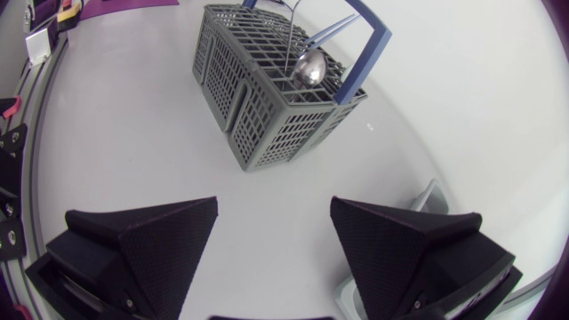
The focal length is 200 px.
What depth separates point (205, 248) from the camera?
176 mm

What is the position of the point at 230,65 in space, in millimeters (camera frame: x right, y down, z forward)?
(-50, -93, 205)

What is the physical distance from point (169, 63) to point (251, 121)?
0.738 feet

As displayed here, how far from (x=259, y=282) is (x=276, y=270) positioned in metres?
0.023

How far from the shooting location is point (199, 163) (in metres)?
0.226

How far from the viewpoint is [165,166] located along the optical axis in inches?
8.07

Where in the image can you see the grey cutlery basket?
(258, 98)

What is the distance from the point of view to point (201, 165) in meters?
0.225

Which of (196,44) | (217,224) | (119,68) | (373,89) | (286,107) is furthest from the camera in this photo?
(373,89)

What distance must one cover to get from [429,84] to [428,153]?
232mm

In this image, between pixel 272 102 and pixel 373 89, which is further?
pixel 373 89

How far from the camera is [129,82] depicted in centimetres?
24.0

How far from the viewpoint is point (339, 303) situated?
0.166m

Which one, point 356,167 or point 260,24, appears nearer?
point 260,24

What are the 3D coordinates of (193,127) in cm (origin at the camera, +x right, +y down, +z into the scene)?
(-10.9, -2.9, 24.8)

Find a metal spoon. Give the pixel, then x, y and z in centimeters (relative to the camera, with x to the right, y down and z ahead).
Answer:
(309,68), at (3.0, -7.4, 17.0)

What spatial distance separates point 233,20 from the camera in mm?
212

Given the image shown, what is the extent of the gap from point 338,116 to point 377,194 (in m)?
0.189

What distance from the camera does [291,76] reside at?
0.176 m
